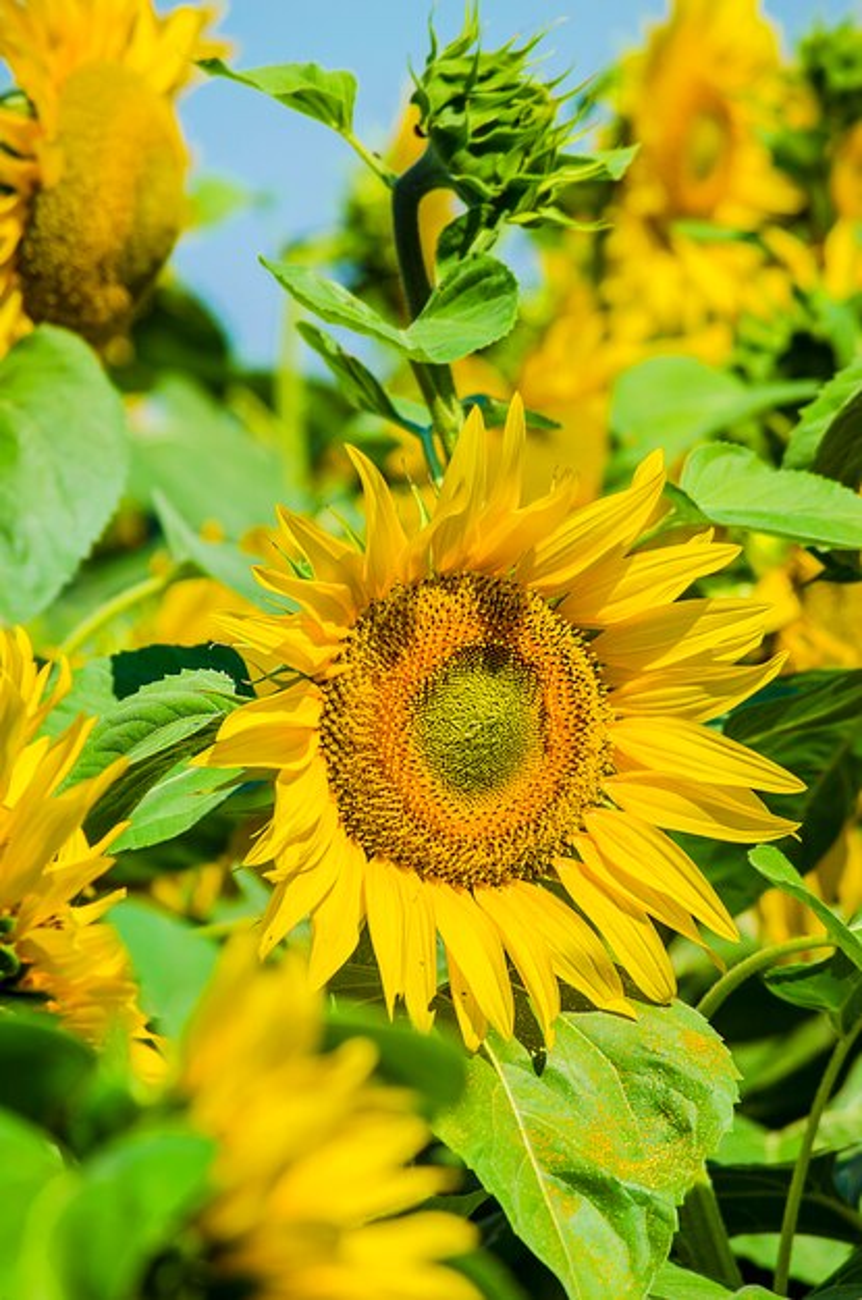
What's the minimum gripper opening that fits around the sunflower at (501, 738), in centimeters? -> about 18.6 cm
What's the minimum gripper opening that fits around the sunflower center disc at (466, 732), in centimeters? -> about 9.5 cm
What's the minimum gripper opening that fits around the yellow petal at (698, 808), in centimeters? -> about 1.6 cm
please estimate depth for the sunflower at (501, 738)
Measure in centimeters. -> about 101.7 cm
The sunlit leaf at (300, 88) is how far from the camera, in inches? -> about 40.1 in
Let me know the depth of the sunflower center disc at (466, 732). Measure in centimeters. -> about 100.9 cm
